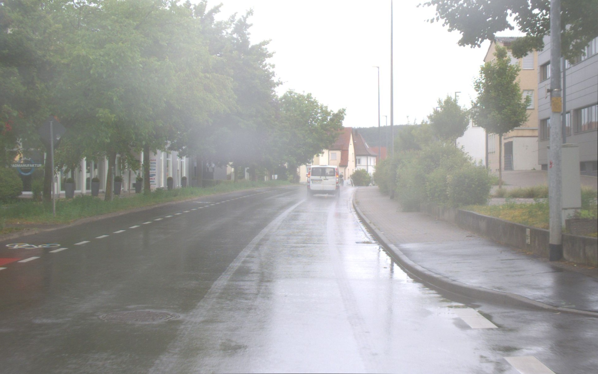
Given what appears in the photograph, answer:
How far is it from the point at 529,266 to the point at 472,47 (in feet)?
16.1

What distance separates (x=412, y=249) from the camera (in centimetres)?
1916

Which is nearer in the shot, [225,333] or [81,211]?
[225,333]

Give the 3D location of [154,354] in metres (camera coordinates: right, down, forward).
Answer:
(-1.19, 1.42, 8.92)

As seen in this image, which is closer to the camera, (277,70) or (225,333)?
(225,333)

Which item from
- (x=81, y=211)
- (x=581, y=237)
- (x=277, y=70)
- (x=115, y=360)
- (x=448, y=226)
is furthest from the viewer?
(x=277, y=70)

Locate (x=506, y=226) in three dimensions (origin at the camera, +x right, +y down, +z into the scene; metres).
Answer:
(3.86, 0.79, 19.62)

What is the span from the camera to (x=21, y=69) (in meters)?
22.4

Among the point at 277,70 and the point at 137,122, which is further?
the point at 277,70

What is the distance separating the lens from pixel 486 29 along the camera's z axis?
18.3 metres

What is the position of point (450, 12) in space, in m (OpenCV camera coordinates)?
(2.69, -2.97, 18.70)

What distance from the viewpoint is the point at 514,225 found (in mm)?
19018

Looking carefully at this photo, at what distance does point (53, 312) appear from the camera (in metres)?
11.2

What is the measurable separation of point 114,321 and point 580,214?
8.18 meters

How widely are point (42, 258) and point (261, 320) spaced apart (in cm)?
750

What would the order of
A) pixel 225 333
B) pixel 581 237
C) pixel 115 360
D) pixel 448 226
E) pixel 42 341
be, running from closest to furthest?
pixel 115 360 → pixel 42 341 → pixel 225 333 → pixel 581 237 → pixel 448 226

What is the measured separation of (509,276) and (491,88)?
24394mm

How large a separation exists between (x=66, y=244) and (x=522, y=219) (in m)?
8.78

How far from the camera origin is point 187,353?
8899 mm

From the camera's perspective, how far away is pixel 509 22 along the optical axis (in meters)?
18.4

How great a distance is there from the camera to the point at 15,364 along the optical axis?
8268 millimetres

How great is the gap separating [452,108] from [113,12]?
3158cm

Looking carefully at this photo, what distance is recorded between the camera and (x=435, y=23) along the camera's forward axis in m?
19.0
